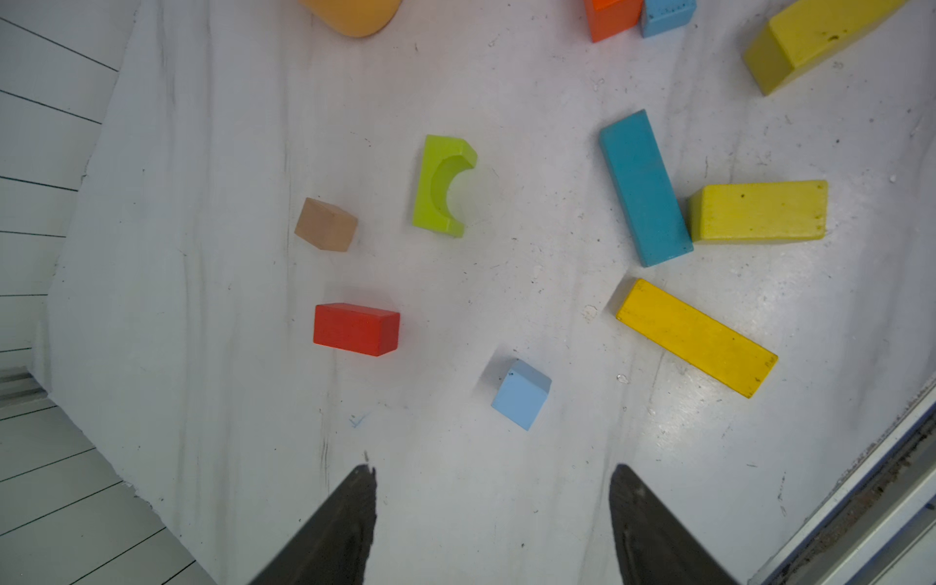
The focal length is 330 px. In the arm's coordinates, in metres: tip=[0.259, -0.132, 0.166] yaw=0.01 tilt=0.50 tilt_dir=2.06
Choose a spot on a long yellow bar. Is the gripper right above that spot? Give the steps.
Long yellow bar: pixel (696, 337)
Where the gripper would land: (533, 360)
Offset right in the image: about 0.101 m
Offset up in the image: about 0.021 m
Image right, in the arm's axes = (cos(yaw), sin(yaw)) = (cos(0.01), sin(0.01)) = (1.000, 0.010)
Image up, in the arm's axes = (-sin(yaw), cos(yaw)) = (-0.010, 1.000)
Move = offset right * image right + offset up * image up = 0.101 * (1.000, 0.010) + 0.021 * (-0.010, 1.000) = (0.101, 0.022) m
Target = tip + move = (0.259, -0.132) + (0.101, 0.022) = (0.360, -0.110) m
Length of the move = sqrt(0.101^2 + 0.022^2) = 0.103 m
Lined up (within 0.02 m)? 0.103 >= 0.02, so no
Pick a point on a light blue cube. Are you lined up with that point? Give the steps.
Light blue cube: pixel (522, 394)
Where the gripper would land: (533, 360)
Offset right in the image: about -0.005 m
Offset up in the image: about -0.016 m
Image right, in the arm's axes = (cos(yaw), sin(yaw)) = (cos(0.01), sin(0.01)) = (1.000, 0.010)
Image up, in the arm's axes = (-sin(yaw), cos(yaw)) = (-0.010, 1.000)
Move = offset right * image right + offset up * image up = -0.005 * (1.000, 0.010) + (-0.016) * (-0.010, 1.000) = (-0.005, -0.016) m
Target = tip + move = (0.259, -0.132) + (-0.005, -0.016) = (0.254, -0.148) m
Length of the move = sqrt((-0.005)^2 + (-0.016)^2) = 0.017 m
Lined up (within 0.02 m)? 0.017 < 0.02, so yes
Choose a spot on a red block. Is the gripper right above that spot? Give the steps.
Red block: pixel (356, 328)
Where the gripper would land: (533, 360)
Offset right in the image: about -0.131 m
Offset up in the image: about 0.022 m
Image right, in the arm's axes = (cos(yaw), sin(yaw)) = (cos(0.01), sin(0.01)) = (1.000, 0.010)
Image up, in the arm's axes = (-sin(yaw), cos(yaw)) = (-0.010, 1.000)
Move = offset right * image right + offset up * image up = -0.131 * (1.000, 0.010) + 0.022 * (-0.010, 1.000) = (-0.131, 0.021) m
Target = tip + move = (0.259, -0.132) + (-0.131, 0.021) = (0.128, -0.111) m
Length of the move = sqrt((-0.131)^2 + 0.021^2) = 0.133 m
Lined up (within 0.02 m)? 0.133 >= 0.02, so no
